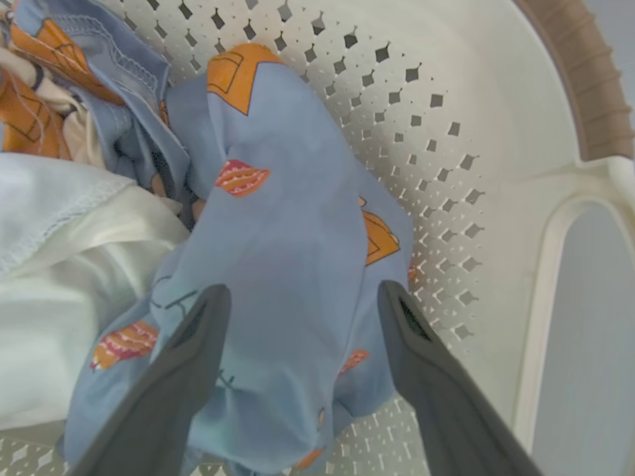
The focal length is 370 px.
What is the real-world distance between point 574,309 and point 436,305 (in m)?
0.174

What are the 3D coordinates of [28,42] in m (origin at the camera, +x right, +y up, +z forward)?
(-0.104, 0.070, 0.128)

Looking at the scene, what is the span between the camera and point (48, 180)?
11.6 centimetres

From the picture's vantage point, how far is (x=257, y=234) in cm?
11.3

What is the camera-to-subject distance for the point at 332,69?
0.427 feet

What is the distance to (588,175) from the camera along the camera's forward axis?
91 millimetres

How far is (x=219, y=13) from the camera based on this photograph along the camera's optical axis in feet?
0.399

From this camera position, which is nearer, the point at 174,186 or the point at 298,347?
the point at 298,347

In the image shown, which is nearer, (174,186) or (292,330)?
(292,330)

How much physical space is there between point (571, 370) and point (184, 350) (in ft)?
0.878

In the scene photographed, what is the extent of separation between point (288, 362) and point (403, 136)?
0.289 ft

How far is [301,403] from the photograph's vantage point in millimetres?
114

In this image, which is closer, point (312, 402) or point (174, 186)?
point (312, 402)

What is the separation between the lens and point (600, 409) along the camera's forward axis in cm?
24.9

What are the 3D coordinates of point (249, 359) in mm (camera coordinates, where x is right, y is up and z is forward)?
(-20, -36, 111)

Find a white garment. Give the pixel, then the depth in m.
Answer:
[6,290], 0.111 m

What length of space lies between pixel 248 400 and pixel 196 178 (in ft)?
0.276

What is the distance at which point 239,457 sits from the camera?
110mm
